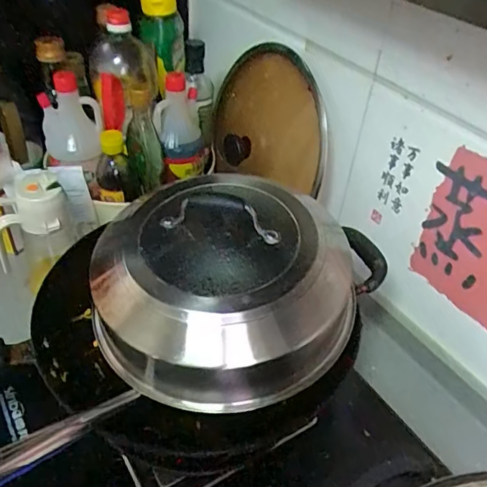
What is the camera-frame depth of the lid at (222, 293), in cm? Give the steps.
Opposite edges: (90, 295), (356, 295)
Physical span across the view: about 25.5 cm
Span in pixels = 356 - 90 = 266 px
Focal length: about 500 px
Depth = focal length * physical span / span in pixels = 500 * 25.5 / 266 = 47.9 cm
